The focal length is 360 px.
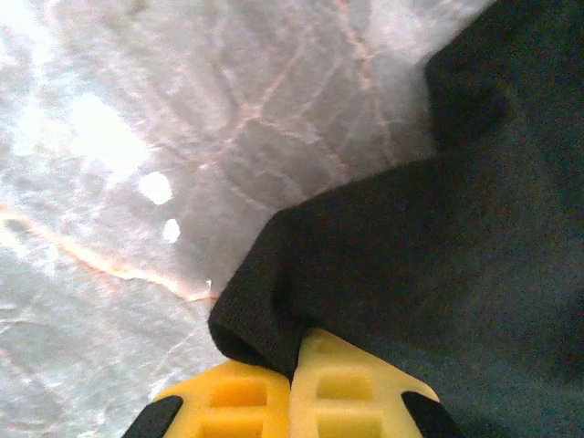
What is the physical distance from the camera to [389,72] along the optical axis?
0.069 metres

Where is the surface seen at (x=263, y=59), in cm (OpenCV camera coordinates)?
(-0.5, -3.0, 6.7)

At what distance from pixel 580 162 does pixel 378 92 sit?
48 mm

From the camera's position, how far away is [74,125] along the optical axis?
7.1 centimetres

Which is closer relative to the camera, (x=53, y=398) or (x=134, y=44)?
(x=134, y=44)

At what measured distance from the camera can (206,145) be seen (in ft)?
0.242

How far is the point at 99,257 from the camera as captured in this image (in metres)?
0.084

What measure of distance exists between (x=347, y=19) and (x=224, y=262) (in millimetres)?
57

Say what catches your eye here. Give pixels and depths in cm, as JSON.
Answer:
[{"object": "black t-shirt", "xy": [411, 274], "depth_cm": 8.5}]

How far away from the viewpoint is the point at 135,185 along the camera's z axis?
0.252 feet

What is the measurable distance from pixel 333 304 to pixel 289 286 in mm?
12

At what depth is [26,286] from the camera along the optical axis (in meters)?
0.087

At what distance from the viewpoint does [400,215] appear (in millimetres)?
80

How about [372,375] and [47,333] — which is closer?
[372,375]

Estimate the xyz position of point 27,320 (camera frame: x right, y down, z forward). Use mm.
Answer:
(-67, 26, 92)

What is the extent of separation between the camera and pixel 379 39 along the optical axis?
0.217 feet
